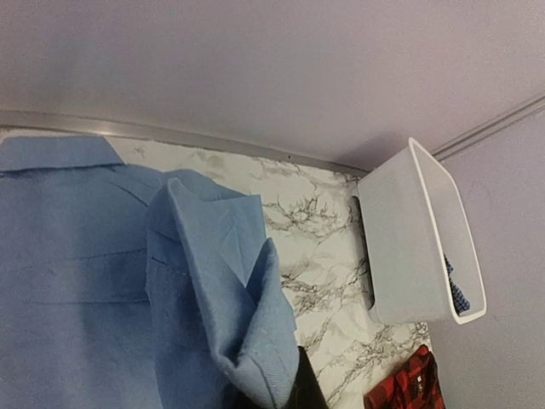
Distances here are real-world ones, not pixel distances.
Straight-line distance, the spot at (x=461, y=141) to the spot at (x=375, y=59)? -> 45.6 cm.
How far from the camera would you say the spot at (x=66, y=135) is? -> 26.5 cm.
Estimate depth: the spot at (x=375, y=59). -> 32.1 cm.
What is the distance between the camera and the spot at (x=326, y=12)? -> 24.3 cm.
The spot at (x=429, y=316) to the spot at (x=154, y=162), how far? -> 45.7 cm.
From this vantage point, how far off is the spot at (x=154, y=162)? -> 33.3 cm.
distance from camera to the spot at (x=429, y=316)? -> 38.9 cm.
